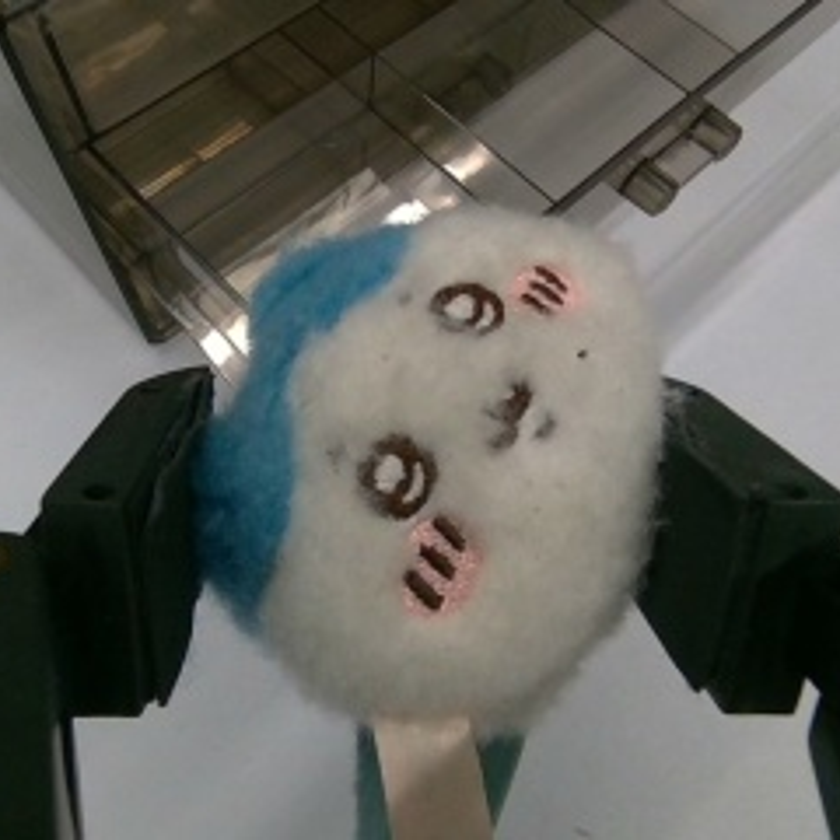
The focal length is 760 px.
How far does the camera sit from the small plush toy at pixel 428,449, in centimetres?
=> Maybe 6.9 centimetres.
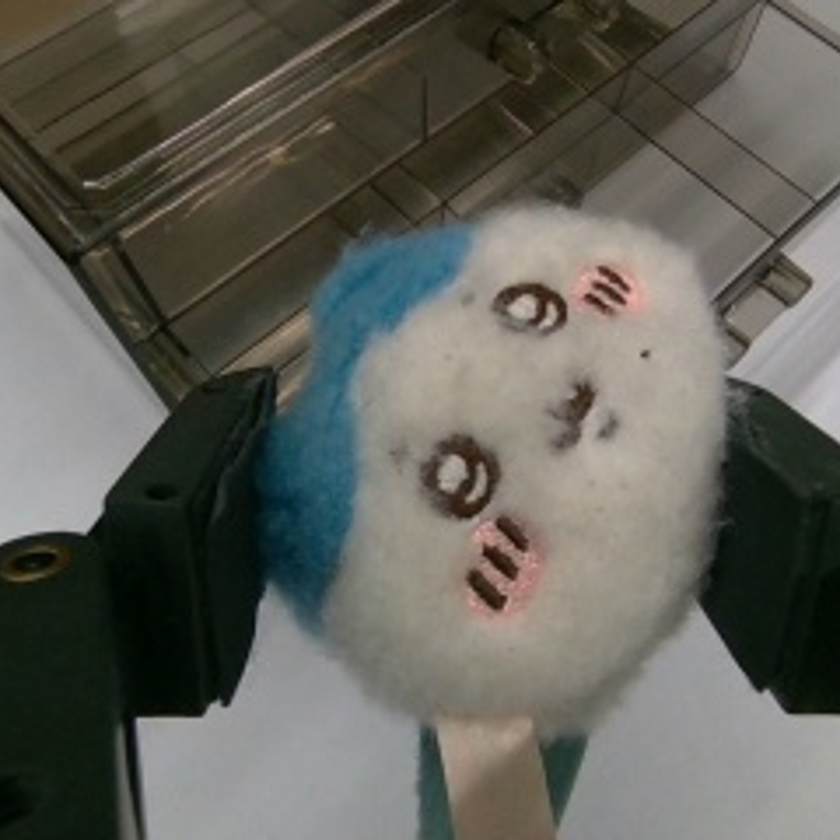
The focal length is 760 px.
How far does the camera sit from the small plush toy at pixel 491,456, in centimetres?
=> Maybe 6.9 centimetres.
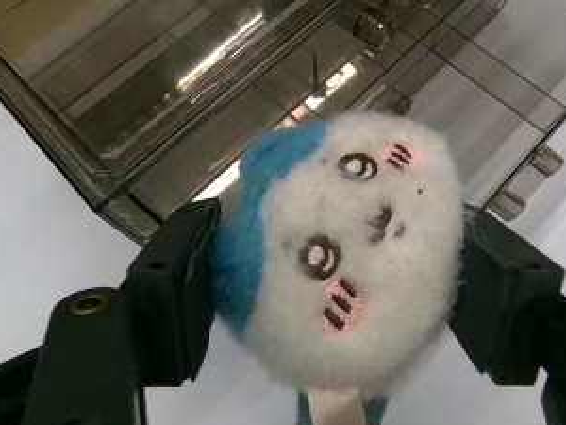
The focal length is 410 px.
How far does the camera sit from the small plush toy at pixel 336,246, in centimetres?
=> Maybe 6.8 centimetres.
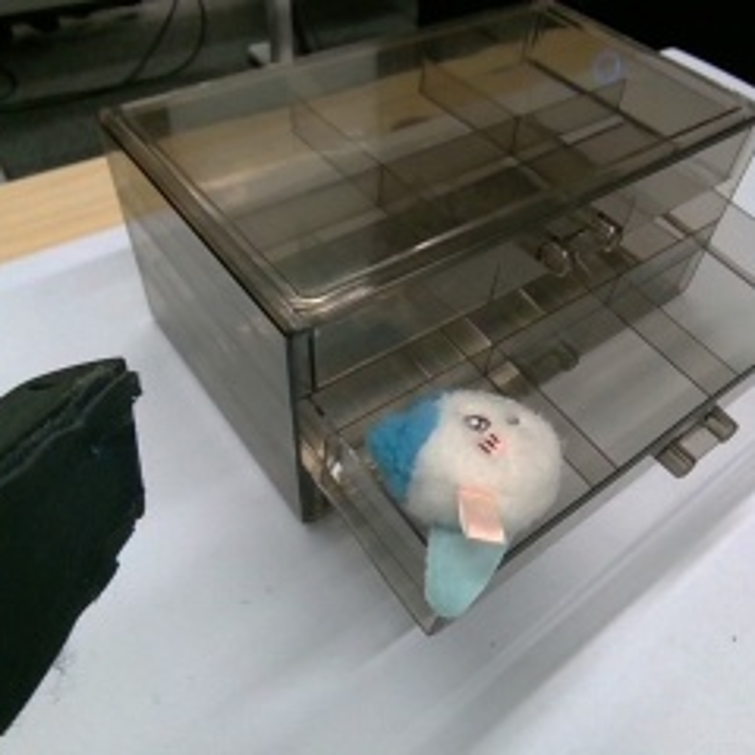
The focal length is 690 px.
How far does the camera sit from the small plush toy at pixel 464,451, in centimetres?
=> Maybe 18.9 centimetres.
